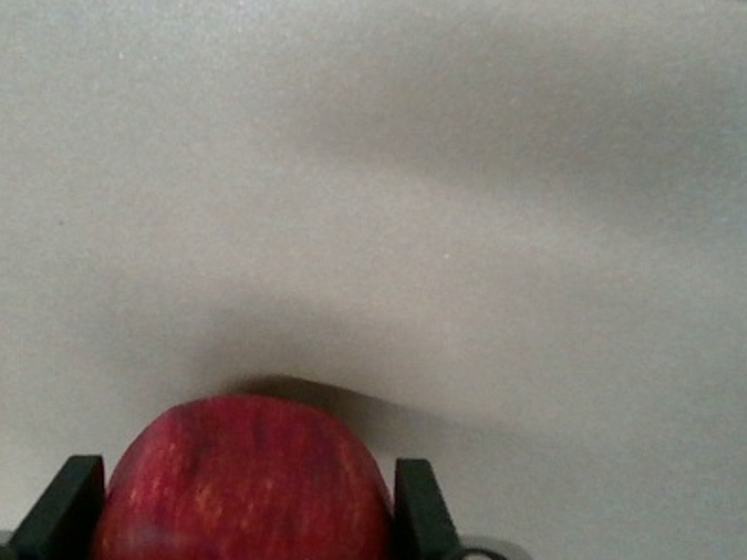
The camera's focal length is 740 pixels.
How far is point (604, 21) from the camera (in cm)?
13.9
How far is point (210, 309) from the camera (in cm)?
17.5
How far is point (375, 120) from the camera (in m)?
0.154
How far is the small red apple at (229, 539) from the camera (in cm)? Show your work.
True size ~ 5.3 cm
Opposite edges: (95, 539), (390, 539)
Size in pixels = 390 - 95 = 295 px
Distance = focal length * true size / size in pixels = 740 * 5.3 / 295 = 13.3 cm
